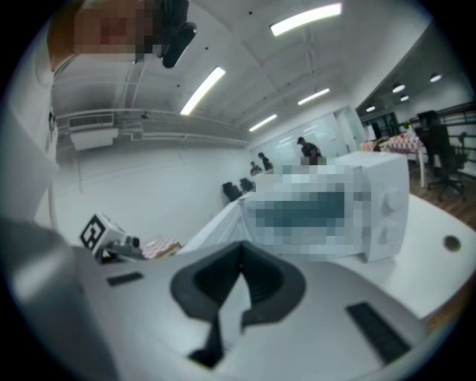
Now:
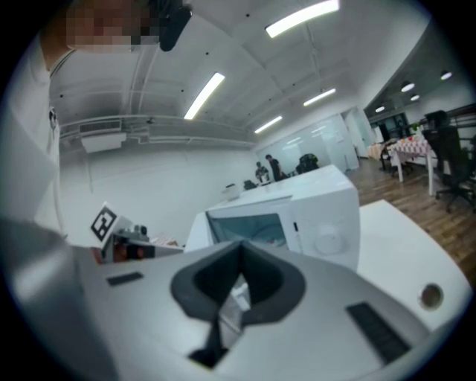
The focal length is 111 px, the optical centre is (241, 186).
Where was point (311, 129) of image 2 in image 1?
[304, 128]
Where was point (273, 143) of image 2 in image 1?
[267, 141]
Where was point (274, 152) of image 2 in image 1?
[268, 151]
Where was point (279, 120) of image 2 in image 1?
[273, 119]
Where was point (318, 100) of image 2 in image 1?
[312, 100]
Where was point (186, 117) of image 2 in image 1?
[182, 112]
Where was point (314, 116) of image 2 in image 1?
[307, 115]
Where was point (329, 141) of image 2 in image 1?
[322, 140]
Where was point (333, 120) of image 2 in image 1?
[325, 119]
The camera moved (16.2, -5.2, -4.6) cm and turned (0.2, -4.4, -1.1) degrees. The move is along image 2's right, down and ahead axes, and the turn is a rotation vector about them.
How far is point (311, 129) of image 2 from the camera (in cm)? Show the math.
In image 1: (304, 128)
Lens distortion: too large to triangulate
Depth ≈ 402.9 cm
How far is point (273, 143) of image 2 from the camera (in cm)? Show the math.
In image 1: (267, 141)
Lens distortion: small
Without the rotation = (267, 141) rotated by (-0.2, 4.4, 1.1) degrees = (277, 141)
Parallax in x = 277 - 273 = 4 px, too small to triangulate
Depth ≈ 524.9 cm
